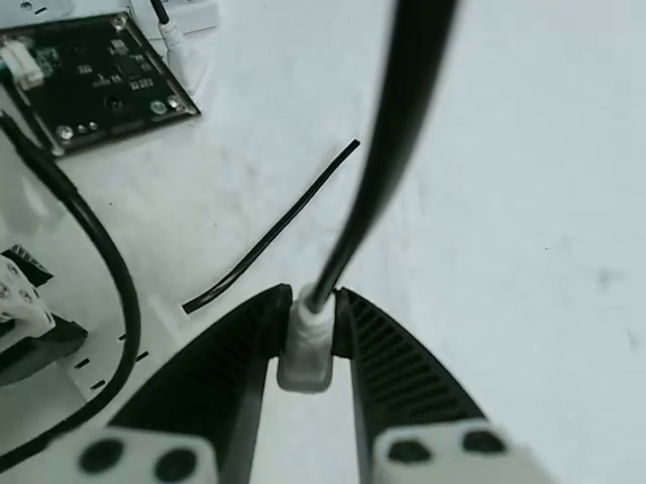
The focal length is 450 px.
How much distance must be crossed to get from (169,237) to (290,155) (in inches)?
3.08

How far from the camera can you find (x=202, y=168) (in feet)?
0.810

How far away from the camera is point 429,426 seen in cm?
8.2

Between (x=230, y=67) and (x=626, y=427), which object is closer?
(x=626, y=427)

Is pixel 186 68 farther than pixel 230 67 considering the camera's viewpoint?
No

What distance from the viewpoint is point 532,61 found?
11.28 inches

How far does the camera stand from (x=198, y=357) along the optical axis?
0.332 feet

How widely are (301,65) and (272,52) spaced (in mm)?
19

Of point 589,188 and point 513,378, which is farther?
point 589,188

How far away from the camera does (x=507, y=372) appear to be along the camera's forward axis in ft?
0.755

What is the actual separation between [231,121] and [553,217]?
0.620ft

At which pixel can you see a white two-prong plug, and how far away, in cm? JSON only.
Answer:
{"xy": [305, 348], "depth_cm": 12.4}

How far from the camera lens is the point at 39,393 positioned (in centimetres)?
20.8

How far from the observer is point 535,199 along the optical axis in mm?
259

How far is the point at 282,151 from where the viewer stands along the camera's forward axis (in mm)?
254

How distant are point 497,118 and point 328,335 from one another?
0.670 feet

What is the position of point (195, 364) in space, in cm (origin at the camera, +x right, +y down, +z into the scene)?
(-3.0, 2.6, 9.9)

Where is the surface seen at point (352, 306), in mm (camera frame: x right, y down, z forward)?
(5, 18, 128)
